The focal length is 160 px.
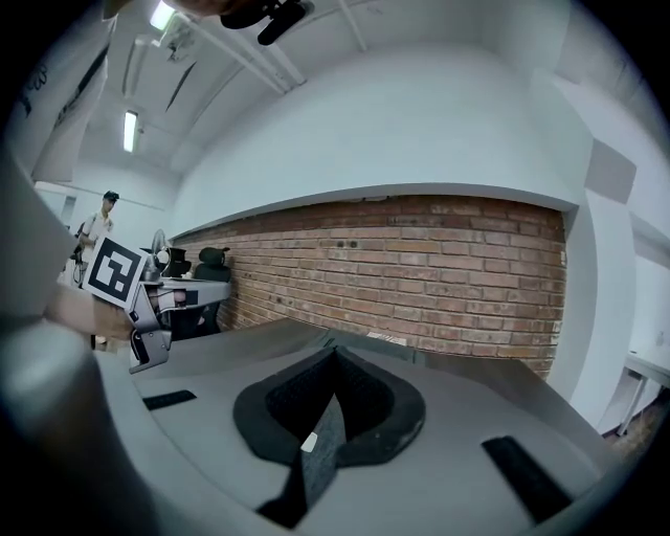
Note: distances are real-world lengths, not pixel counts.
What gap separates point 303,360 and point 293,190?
88.9cm

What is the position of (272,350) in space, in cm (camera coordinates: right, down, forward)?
(-22.2, 28.4, 49.5)

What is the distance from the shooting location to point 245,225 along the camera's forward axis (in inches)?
47.15

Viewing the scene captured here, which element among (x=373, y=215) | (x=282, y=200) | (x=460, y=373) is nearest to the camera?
(x=460, y=373)

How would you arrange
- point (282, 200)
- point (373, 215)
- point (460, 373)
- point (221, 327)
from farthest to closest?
point (221, 327), point (282, 200), point (373, 215), point (460, 373)

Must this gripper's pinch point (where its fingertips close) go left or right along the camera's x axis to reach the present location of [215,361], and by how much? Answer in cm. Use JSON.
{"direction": "left", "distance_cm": 34.0}

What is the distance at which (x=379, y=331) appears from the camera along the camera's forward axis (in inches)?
26.56

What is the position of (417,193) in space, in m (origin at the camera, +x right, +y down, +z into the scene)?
(0.341, -0.321, 0.591)

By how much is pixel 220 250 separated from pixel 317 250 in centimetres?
86.8

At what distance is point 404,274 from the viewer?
65.2 cm

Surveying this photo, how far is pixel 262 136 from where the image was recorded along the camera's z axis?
41.62 inches

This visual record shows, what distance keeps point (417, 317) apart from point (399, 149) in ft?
2.393

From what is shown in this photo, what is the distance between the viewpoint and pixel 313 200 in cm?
79.4

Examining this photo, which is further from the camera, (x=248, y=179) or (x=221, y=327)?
(x=221, y=327)

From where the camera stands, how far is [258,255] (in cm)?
108.3

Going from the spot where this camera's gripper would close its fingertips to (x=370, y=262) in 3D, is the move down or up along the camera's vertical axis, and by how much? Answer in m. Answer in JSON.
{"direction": "up", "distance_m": 0.084}

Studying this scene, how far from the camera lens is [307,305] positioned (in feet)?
2.804

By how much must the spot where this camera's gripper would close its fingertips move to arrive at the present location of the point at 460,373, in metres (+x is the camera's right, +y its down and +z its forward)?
(0.415, 0.292, 0.280)

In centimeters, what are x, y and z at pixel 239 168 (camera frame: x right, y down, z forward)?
(-87.3, -90.7, 114.9)

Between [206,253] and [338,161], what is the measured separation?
1.244 metres

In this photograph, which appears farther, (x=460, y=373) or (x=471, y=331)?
(x=471, y=331)

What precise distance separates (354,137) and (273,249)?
2.682 feet

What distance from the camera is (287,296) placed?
923 mm

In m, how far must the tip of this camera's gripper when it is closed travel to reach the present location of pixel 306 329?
0.703

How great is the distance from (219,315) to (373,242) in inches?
60.78

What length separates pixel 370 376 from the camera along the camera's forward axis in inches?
2.85

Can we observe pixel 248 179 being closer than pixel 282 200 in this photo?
No
